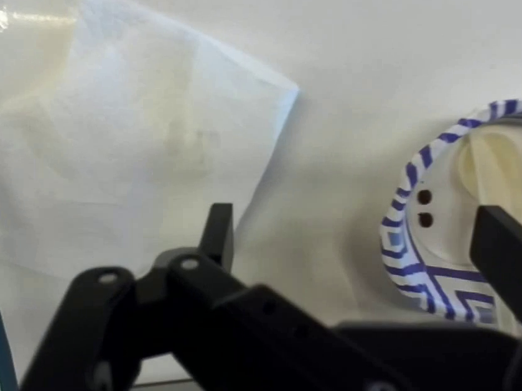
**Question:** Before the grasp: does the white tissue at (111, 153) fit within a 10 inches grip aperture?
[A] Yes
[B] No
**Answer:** [A]

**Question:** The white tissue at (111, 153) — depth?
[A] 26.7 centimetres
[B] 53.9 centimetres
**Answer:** [A]

